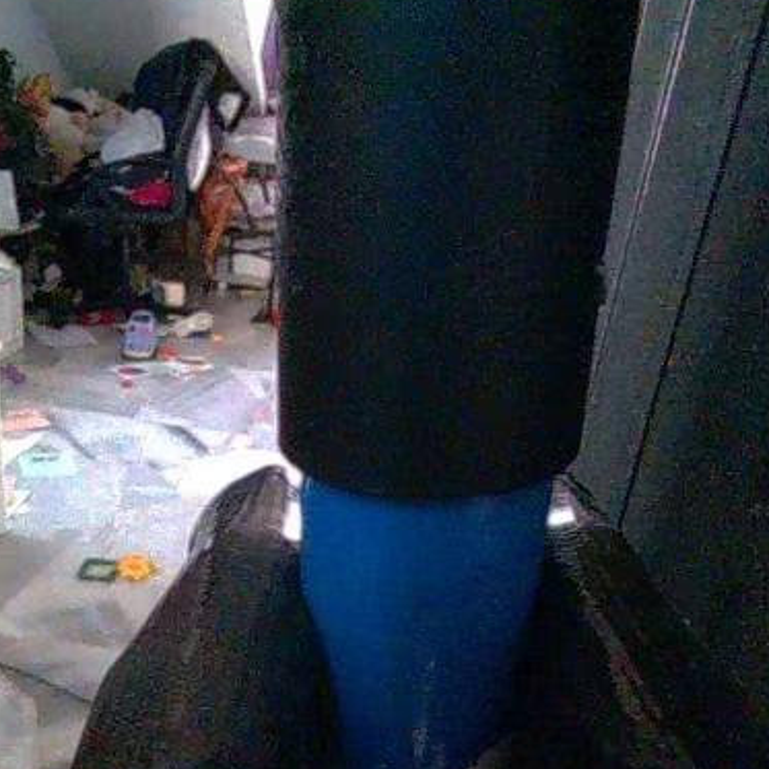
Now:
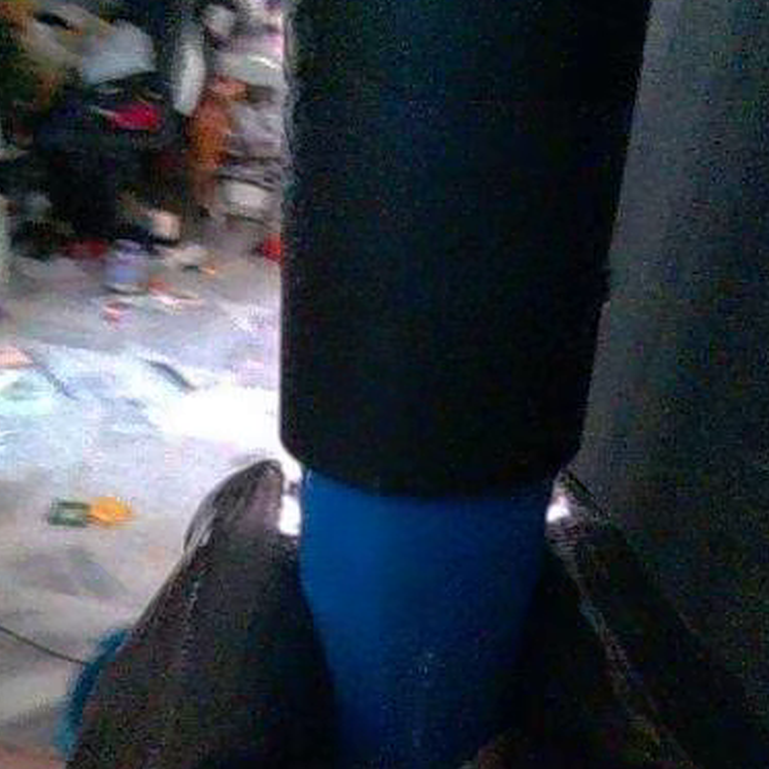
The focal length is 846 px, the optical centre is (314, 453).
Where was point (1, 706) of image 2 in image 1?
[40, 753]
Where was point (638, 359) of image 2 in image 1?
[644, 415]
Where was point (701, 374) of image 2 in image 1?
[702, 427]
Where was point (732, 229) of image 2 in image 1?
[724, 301]
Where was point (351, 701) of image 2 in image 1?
on the gripper
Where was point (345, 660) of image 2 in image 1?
on the gripper
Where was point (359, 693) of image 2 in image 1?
on the gripper
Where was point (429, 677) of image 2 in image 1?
on the gripper
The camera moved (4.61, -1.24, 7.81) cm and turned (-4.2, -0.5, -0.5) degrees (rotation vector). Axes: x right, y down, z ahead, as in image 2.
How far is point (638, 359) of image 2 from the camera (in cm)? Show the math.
Same point in image 1: (644, 415)
Lens distortion: small
With the camera's turn undone = (644, 415) rotated by (4.2, 0.5, 0.5) degrees = (655, 355)
Shift in x = 655 - 638 = 17 px
Pixels from centre = 655 - 314 = 341 px
Depth = (focal length * move right - pixels from centre * move ahead) / shift = (846 * 4.61 - 341 * 7.81) / 17 = (3900.06 - 2663.21) / 17 = 1236.85 / 17 = 72.8 cm
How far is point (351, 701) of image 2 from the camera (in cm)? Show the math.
Same point in image 1: it moves with the camera, so can't triangulate
Depth: about 7.0 cm
